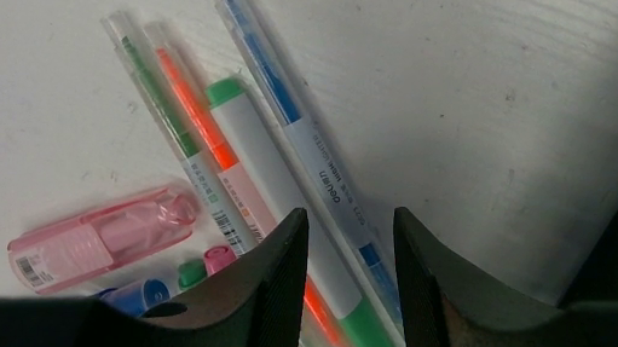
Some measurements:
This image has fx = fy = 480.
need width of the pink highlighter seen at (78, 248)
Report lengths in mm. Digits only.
24
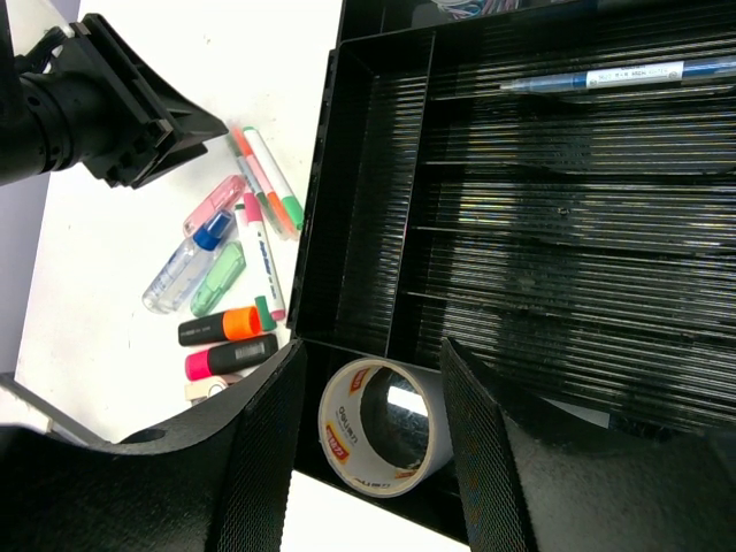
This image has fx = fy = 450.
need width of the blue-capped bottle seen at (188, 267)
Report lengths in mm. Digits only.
34
